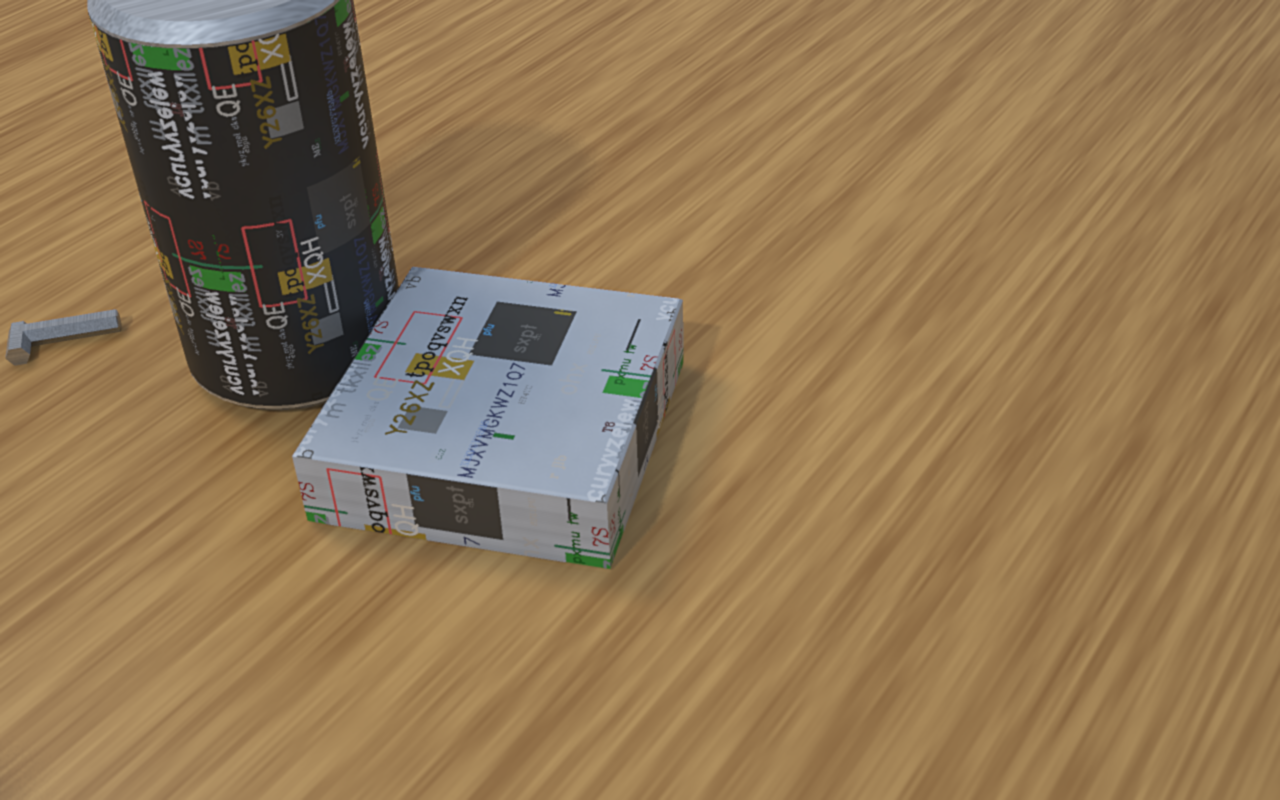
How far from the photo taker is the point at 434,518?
1.250ft

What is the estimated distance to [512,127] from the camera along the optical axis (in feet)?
1.830

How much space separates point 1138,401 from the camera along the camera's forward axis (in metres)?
0.425

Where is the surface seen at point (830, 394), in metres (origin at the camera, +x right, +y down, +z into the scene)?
(0.056, -0.002, 0.431)

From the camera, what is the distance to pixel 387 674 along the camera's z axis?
35.4 centimetres

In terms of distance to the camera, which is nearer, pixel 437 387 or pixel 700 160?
pixel 437 387

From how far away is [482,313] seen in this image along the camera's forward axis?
424 millimetres

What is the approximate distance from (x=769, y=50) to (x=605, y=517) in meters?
0.298

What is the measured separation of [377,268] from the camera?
42.1 centimetres

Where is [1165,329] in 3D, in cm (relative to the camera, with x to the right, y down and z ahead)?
(16.1, -2.2, 45.1)

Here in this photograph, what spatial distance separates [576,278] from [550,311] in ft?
0.190

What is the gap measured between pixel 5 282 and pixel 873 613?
308 millimetres

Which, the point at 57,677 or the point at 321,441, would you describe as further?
the point at 321,441

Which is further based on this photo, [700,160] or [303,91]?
[700,160]

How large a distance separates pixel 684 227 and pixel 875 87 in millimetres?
124

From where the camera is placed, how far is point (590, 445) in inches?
14.89

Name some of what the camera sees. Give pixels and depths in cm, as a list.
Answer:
- box (497, 416): 38.8 cm

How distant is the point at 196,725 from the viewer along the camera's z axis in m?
0.343
